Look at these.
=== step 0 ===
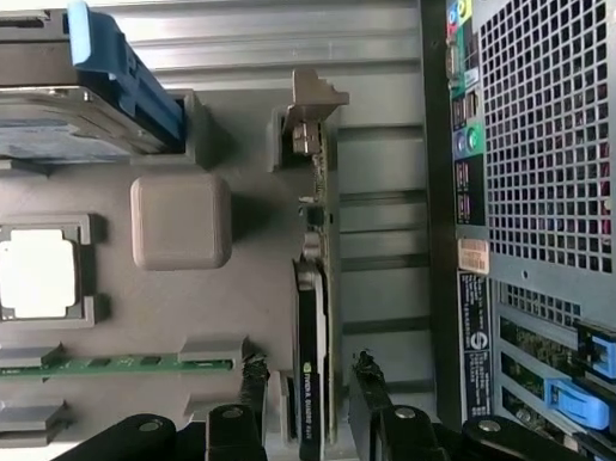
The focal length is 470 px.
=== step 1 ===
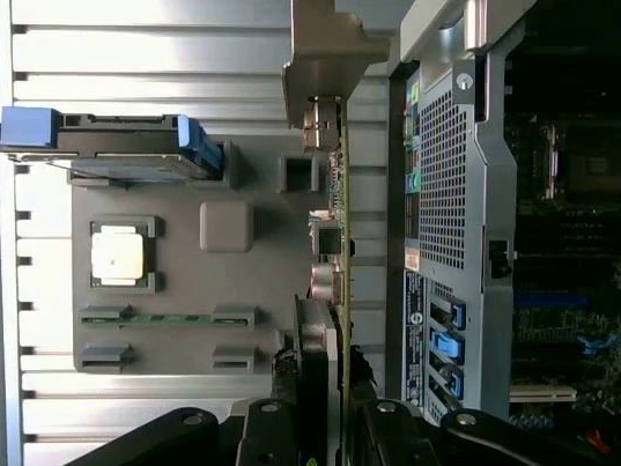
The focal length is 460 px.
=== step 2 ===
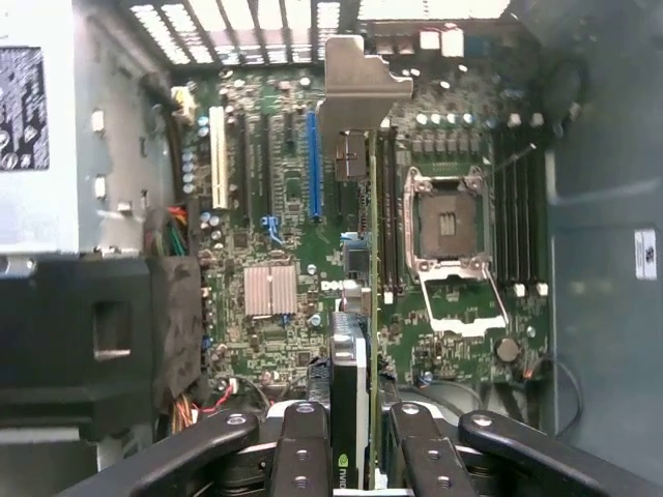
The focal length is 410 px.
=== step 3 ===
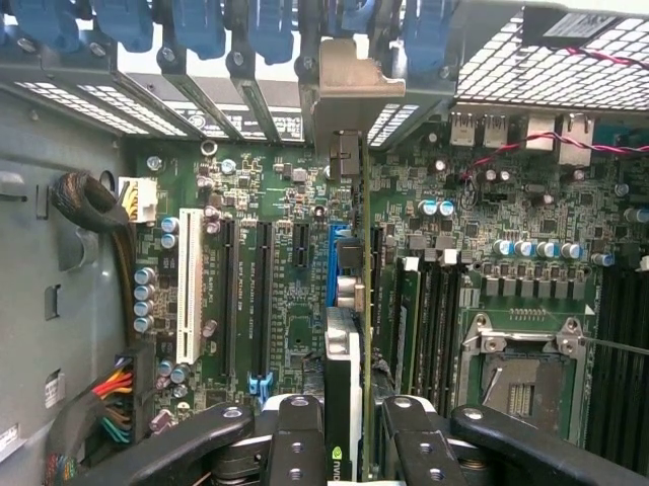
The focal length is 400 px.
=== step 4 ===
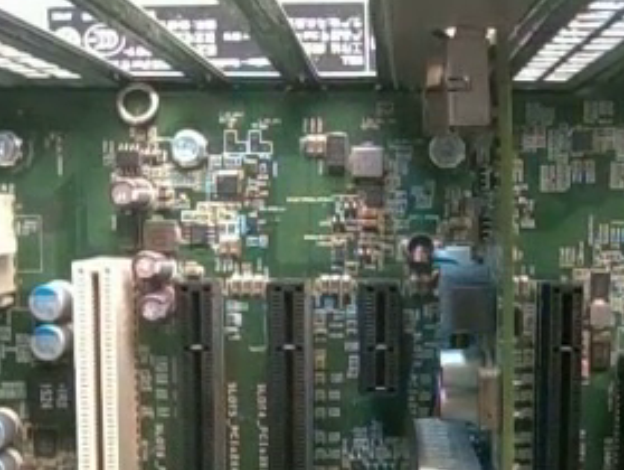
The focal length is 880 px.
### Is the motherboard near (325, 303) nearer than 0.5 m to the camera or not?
yes

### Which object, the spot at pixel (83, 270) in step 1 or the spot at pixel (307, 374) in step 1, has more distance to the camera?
the spot at pixel (83, 270) in step 1

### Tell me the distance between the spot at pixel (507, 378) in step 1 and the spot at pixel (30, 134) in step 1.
about 0.282 m

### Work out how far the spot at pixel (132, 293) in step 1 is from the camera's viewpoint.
about 0.380 m

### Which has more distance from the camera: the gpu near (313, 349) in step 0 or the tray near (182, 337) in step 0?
the tray

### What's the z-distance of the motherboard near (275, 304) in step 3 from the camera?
about 0.233 m

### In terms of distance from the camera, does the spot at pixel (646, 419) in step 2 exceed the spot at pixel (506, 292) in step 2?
no

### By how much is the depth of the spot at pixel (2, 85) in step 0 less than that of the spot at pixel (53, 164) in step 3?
0.040 m

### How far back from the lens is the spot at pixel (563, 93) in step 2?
about 0.335 m

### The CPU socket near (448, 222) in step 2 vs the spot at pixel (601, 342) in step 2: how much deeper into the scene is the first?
about 0.063 m

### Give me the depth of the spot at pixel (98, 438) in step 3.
about 0.191 m

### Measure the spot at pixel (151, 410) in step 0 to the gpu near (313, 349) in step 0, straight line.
about 0.133 m

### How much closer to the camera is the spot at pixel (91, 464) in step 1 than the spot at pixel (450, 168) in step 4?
0.120 m

